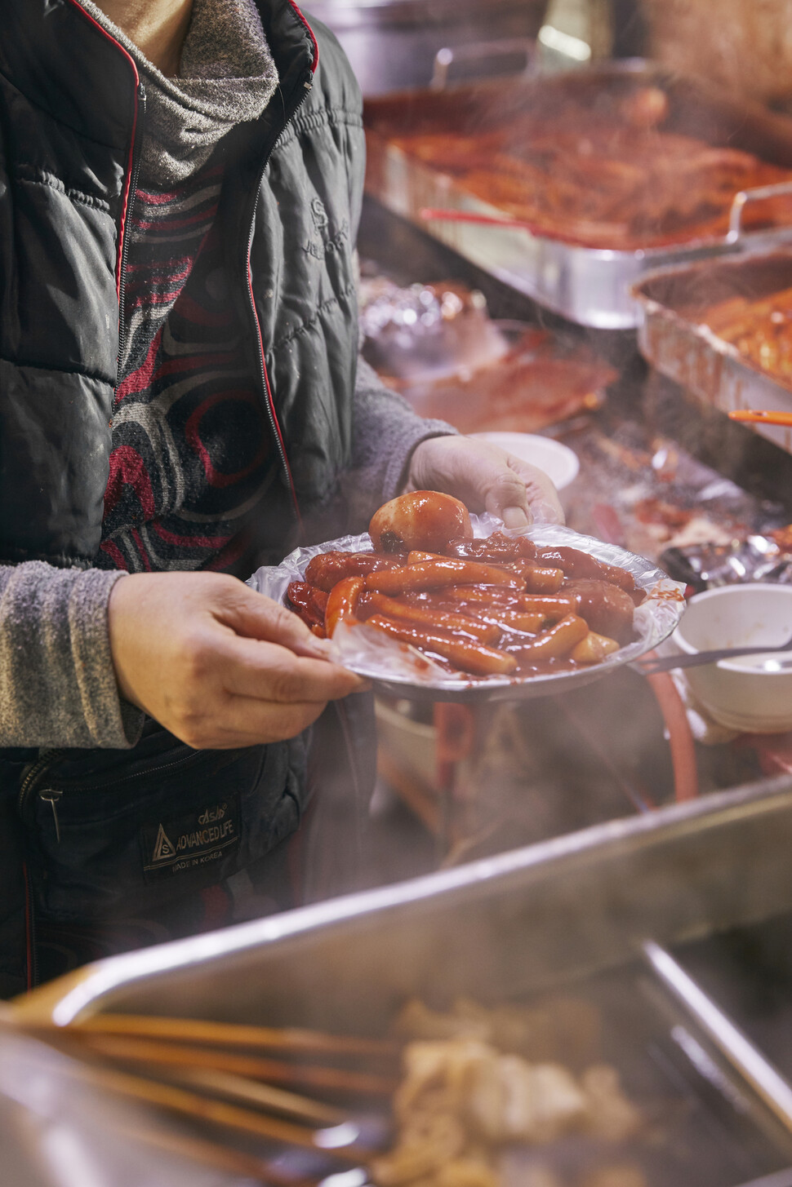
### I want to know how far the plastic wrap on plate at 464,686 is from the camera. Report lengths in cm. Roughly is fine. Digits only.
72

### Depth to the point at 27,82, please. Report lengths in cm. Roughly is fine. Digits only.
71

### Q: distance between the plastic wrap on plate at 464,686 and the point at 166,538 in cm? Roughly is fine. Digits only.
25

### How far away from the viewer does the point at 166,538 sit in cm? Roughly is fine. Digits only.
85

